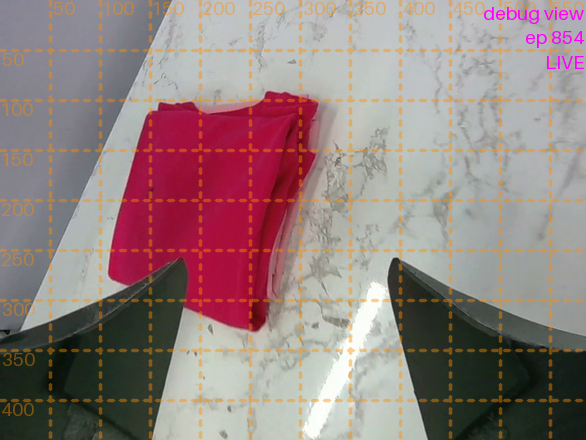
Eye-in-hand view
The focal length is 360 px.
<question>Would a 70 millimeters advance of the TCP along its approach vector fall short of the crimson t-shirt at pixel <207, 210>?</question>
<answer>Yes</answer>
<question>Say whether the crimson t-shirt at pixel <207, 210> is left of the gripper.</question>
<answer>Yes</answer>
